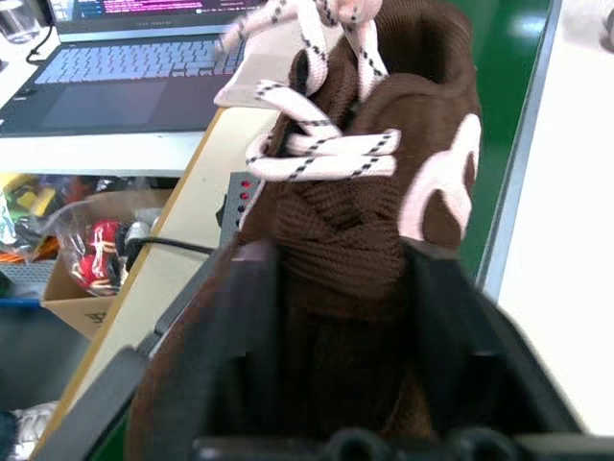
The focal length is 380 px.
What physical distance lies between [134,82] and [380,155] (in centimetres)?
48.2

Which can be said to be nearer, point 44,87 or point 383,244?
point 383,244

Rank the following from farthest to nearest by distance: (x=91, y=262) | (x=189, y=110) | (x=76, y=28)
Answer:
(x=91, y=262) → (x=76, y=28) → (x=189, y=110)

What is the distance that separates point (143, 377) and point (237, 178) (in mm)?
152

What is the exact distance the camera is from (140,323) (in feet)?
0.618

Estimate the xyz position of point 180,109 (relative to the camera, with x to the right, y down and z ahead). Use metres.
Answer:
(-0.146, -0.139, 0.436)

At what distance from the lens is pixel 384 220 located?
0.092 metres

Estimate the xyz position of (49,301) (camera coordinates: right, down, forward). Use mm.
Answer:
(-450, 124, 651)

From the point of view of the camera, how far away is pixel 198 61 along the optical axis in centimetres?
49.9

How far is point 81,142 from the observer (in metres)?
0.415

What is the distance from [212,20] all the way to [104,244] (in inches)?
17.38

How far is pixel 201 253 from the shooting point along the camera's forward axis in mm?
214

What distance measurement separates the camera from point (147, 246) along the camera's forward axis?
0.222 metres

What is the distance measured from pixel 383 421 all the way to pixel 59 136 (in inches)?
18.56

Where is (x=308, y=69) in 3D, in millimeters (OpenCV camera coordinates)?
(0, -39, 92)

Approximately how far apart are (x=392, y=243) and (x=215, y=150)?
0.217 metres

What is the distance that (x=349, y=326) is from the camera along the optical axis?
0.089 metres

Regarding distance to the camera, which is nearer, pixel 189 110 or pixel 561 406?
pixel 561 406

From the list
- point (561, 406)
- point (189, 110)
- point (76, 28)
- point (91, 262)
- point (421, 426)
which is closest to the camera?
point (561, 406)

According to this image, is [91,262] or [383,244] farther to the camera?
[91,262]

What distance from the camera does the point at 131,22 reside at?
54.0cm

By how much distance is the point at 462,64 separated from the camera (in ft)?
0.398

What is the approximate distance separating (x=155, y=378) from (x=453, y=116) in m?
0.105
